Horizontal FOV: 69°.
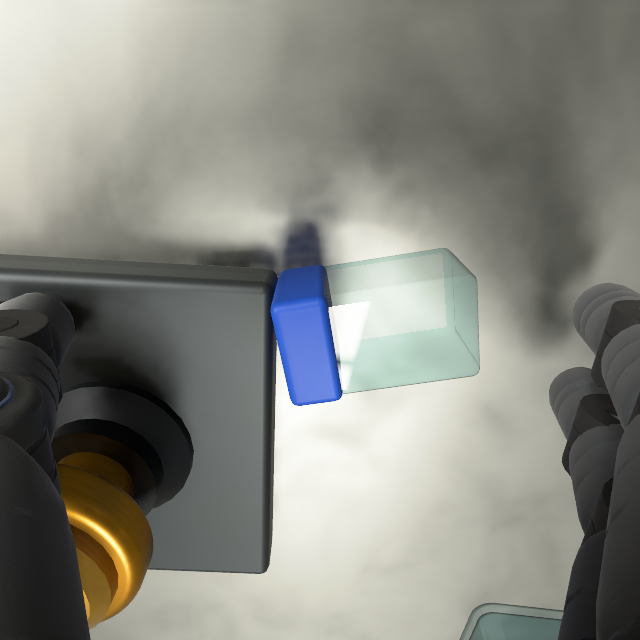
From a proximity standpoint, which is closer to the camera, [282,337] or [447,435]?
[282,337]

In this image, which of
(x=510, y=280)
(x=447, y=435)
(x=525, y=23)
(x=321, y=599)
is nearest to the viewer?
(x=525, y=23)

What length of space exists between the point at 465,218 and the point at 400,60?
5.7 cm

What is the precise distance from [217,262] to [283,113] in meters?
0.057

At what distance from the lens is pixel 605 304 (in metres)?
0.135

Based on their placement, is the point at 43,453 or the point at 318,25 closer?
the point at 43,453

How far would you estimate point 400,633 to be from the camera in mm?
259

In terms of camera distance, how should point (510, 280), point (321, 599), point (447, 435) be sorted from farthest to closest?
1. point (321, 599)
2. point (447, 435)
3. point (510, 280)

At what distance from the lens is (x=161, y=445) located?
0.168 metres

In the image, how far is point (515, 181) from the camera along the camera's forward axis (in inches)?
6.40

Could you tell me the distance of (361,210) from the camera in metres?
0.167

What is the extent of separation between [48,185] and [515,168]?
0.534 ft

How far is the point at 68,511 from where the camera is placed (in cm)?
12.3

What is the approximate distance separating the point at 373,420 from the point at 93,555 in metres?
0.116

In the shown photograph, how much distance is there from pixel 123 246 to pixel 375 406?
4.69 inches

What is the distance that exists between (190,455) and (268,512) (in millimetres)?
45

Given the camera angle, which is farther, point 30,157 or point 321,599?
point 321,599

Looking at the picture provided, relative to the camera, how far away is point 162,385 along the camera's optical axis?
0.170m

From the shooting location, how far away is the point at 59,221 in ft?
0.552

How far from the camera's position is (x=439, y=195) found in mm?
165

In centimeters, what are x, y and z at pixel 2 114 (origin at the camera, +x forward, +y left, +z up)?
(15.4, 10.5, 6.8)

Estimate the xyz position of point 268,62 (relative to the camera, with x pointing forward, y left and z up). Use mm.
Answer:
(148, 16, 82)

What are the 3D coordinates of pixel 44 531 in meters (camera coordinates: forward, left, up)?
(0.067, 0.039, -0.030)
